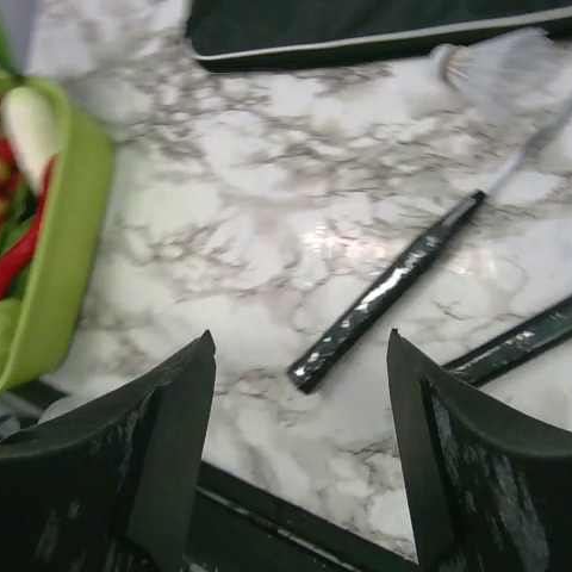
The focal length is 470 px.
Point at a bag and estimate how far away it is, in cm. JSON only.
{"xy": [235, 35], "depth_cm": 44.5}
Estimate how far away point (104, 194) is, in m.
0.54
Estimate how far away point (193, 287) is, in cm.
47.4
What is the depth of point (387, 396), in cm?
37.1
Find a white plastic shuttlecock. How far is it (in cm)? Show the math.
Pixel: (502, 68)
Endpoints: (489, 40), (506, 122)
Apparent size = sqrt((506 - 489)^2 + (122 - 40)^2) = 84 px
Physical size: about 6.2 cm
Depth = focal length * physical size / apparent size = 470 * 6.2 / 84 = 34.7 cm
